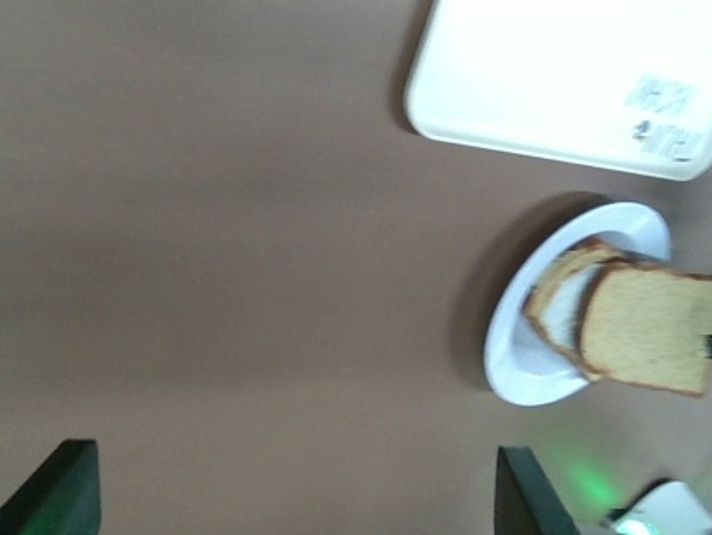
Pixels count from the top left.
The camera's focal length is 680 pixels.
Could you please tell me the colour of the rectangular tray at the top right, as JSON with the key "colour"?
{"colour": "white"}
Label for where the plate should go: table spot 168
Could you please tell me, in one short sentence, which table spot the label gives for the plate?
The label gives table spot 168 for the plate.
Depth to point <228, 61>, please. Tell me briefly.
Its depth is about 0.385 m.
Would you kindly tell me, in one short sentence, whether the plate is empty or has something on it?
The plate has food on it.
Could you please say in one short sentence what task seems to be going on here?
A sandwich seems to be being put together from slices of bread.
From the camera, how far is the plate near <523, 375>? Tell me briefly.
Depth: 0.642 m.
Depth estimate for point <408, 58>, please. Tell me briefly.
Point <408, 58> sits about 0.442 m away.
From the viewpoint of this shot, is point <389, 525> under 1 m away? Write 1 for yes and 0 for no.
1
